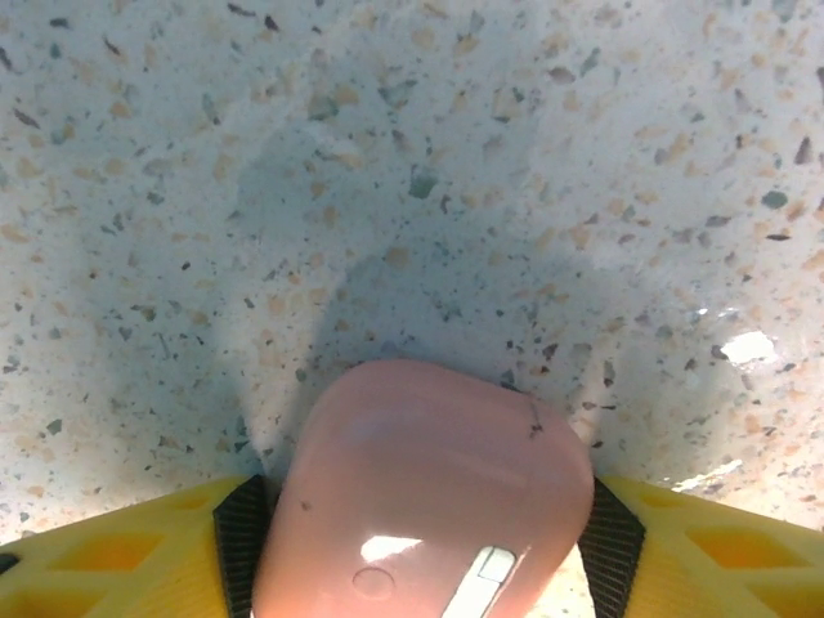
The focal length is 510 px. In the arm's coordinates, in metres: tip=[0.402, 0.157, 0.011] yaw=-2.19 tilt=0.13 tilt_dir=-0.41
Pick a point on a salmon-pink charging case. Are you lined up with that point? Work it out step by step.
Salmon-pink charging case: at (425, 502)
Spot straight below the gripper: (421, 501)
Gap right in the image ≈ 0.002 m
Gap up in the image ≈ 0.015 m
Image right, in the arm's axes = (cos(yaw), sin(yaw)) = (cos(-2.19), sin(-2.19)) = (-0.580, -0.814)
Image up, in the arm's axes = (-sin(yaw), cos(yaw)) = (0.814, -0.580)
Move = gap right × image right + gap up × image up = 0.002 × (-0.580, -0.814) + 0.015 × (0.814, -0.580) = (0.011, -0.010) m
Target = tip + move = (0.402, 0.157) + (0.011, -0.010) = (0.413, 0.147) m
Distance to move = √(0.011² + (-0.010)²) = 0.015 m
Lined up (within 0.02 m)? 0.015 < 0.02, so yes
